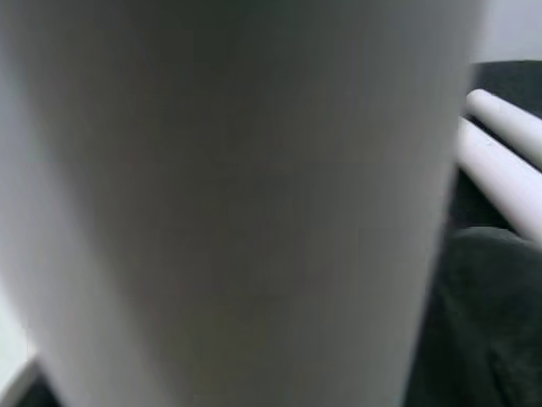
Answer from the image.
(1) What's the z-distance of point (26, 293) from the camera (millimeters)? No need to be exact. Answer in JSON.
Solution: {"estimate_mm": 59}
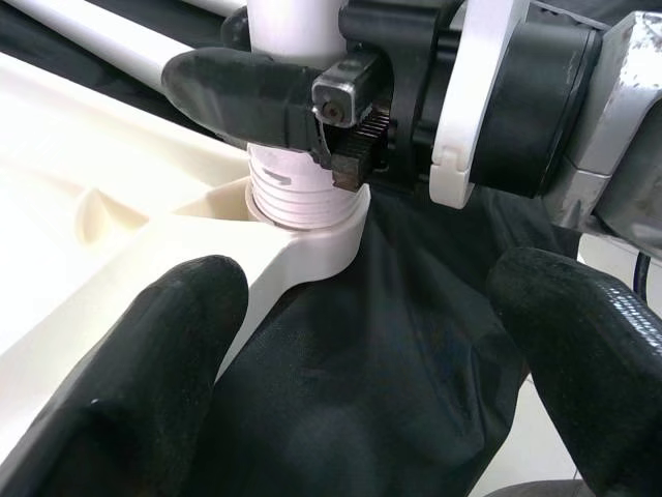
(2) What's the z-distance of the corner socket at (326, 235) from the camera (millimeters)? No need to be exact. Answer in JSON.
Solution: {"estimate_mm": 194}
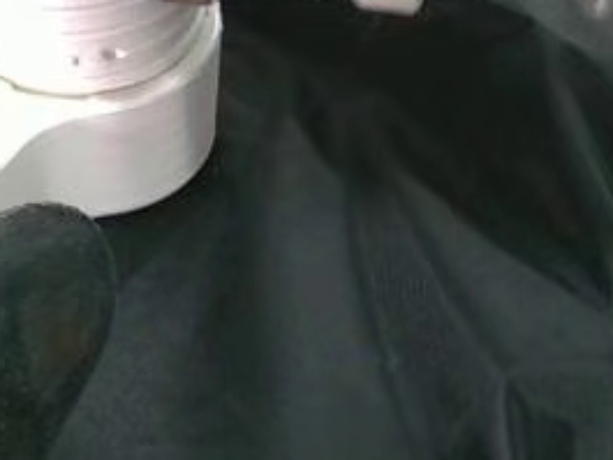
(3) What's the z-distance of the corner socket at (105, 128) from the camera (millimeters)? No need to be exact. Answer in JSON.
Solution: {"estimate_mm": 200}
